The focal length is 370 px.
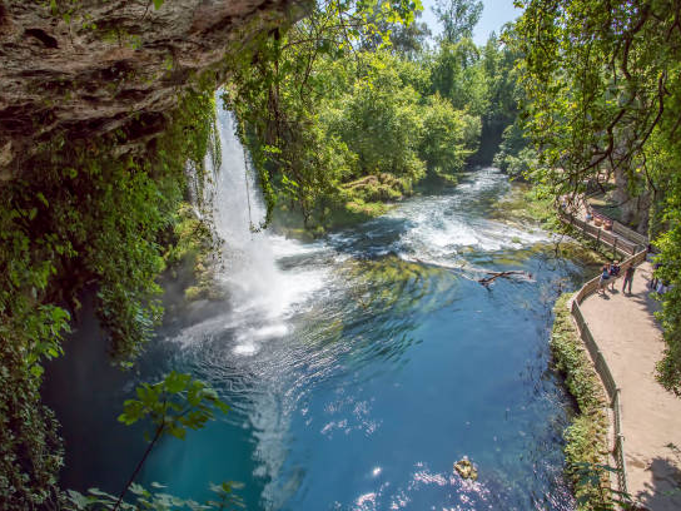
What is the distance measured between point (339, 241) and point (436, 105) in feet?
67.2

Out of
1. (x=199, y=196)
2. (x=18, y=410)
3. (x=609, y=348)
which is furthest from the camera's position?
(x=609, y=348)

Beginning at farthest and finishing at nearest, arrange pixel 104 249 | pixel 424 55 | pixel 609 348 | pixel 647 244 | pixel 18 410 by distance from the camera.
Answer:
1. pixel 424 55
2. pixel 647 244
3. pixel 609 348
4. pixel 104 249
5. pixel 18 410

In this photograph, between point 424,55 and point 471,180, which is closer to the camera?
point 471,180

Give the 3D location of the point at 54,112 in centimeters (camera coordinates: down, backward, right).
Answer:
(-140, -377, -279)

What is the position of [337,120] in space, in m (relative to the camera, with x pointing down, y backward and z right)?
(-9.19, -25.48, -0.16)

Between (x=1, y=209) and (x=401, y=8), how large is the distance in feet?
16.5

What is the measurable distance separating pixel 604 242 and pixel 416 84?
2699cm

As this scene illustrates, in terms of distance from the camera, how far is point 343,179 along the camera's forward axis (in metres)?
28.7

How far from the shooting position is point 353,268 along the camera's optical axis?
57.4 ft

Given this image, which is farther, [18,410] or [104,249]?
[104,249]

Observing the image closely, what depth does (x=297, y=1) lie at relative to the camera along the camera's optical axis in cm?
463

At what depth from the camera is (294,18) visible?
15.8 ft

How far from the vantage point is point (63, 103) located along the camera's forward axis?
3.69 metres

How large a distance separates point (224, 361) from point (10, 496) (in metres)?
7.85

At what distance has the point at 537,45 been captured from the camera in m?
3.97

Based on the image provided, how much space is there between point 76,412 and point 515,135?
139 feet

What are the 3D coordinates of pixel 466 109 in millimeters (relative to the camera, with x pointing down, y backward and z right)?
(-16157, -40754, 13998)

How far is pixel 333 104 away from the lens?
26352 mm

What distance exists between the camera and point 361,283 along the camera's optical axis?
16.1m

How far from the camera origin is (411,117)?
26.7 m

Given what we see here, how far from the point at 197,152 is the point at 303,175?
1.82 meters

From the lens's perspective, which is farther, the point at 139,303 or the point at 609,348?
the point at 609,348
